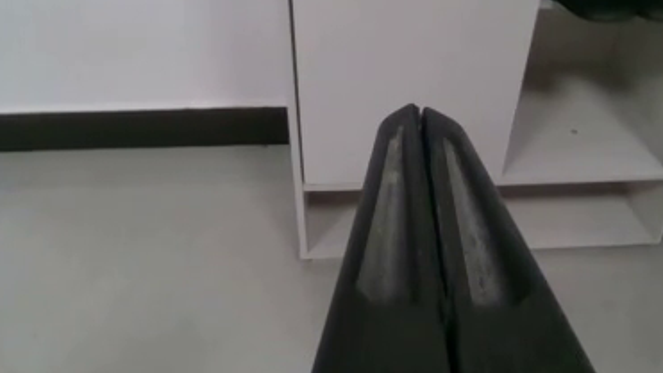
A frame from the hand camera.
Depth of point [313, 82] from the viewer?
667 millimetres.
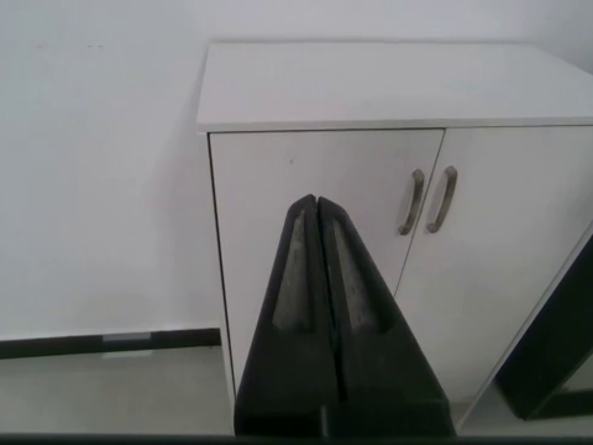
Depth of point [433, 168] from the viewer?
496 millimetres.
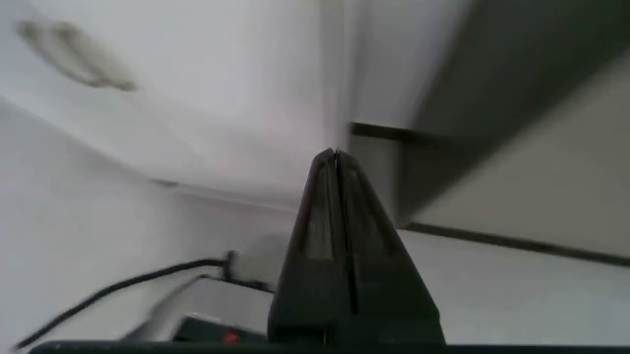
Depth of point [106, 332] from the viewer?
1057 millimetres.
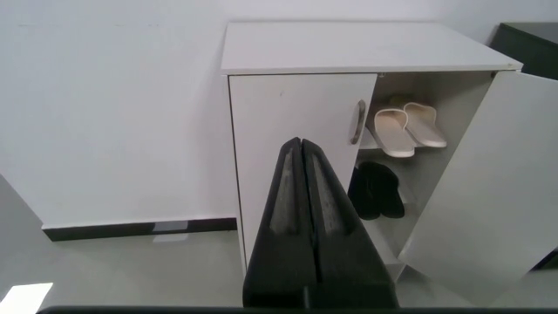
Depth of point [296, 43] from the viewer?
574 millimetres.
